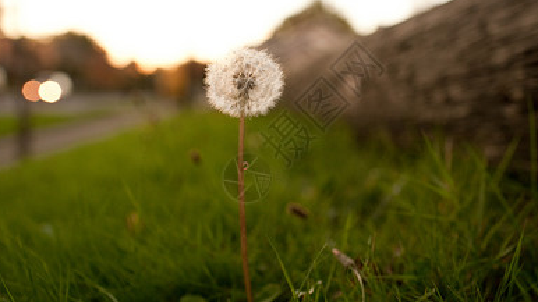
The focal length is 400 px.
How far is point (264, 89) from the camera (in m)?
0.220
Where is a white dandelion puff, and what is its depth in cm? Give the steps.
Pixel: (244, 82)
Opposite edges: (206, 89), (283, 75)
Size in pixels = √((283 - 206)² + (89 - 75)²) = 78 px
Actual size ≈ 4.2 cm
Depth = focal length × actual size / size in pixels = 400 × 4.2 / 78 = 21.5 cm
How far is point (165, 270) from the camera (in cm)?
27.4
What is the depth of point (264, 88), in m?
0.220
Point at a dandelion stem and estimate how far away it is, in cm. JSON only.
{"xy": [241, 215], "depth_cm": 19.9}
